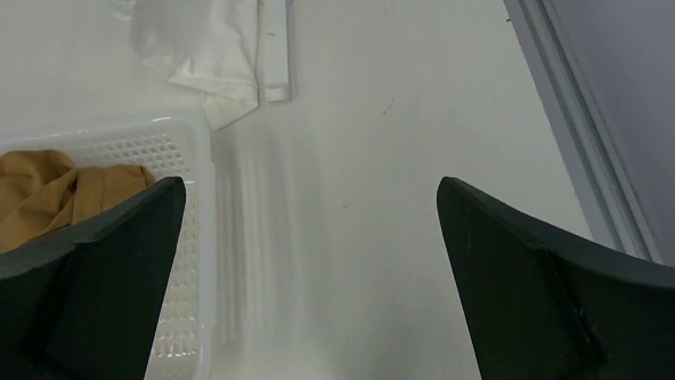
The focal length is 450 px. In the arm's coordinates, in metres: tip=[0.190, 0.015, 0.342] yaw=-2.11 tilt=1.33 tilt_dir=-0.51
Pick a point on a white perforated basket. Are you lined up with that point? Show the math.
White perforated basket: at (171, 145)
Where the gripper would land if lowered vertically: (360, 296)
Gap right in the image: about -0.185 m
Gap up in the image: about 0.144 m
Image right, in the arm's axes = (cos(yaw), sin(yaw)) = (cos(-2.11), sin(-2.11)) = (-0.513, -0.858)
Image up, in the arm's axes = (-sin(yaw), cos(yaw)) = (0.858, -0.513)
Move = gap right * image right + gap up * image up = -0.185 * (-0.513, -0.858) + 0.144 * (0.858, -0.513) = (0.218, 0.085) m
Target = tip + move = (0.190, 0.015) + (0.218, 0.085) = (0.408, 0.100) m
Length of the move = sqrt(0.218^2 + 0.085^2) = 0.234 m
Lined up (within 0.02 m)? 0.234 >= 0.02, so no
